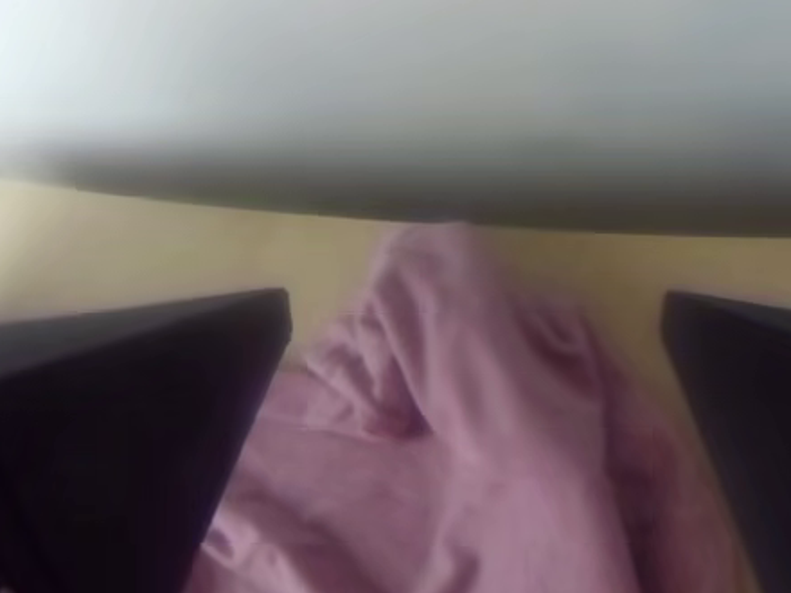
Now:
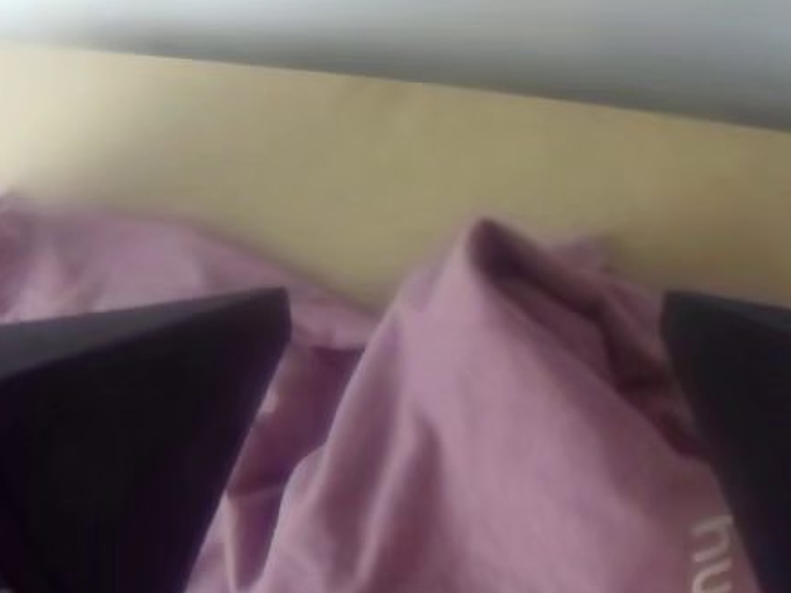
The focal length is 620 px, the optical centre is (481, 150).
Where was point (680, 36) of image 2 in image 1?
[585, 116]
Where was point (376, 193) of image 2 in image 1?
hidden
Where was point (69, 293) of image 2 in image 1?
hidden
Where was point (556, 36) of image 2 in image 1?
[455, 131]
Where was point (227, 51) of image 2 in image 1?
[157, 167]
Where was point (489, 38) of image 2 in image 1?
[389, 139]
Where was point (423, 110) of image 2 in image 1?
[287, 244]
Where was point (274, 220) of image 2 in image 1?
hidden
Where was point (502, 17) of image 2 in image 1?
[395, 117]
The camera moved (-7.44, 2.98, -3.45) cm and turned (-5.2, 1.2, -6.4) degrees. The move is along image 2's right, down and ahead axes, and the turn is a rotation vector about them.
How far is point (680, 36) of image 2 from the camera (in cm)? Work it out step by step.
Match in image 1: (585, 116)
Lens distortion: too large to triangulate
Estimated depth ≈ 38.7 cm
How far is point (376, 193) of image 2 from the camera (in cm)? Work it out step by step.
Match in image 1: hidden, so can't triangulate
Estimated depth ≈ 29.4 cm
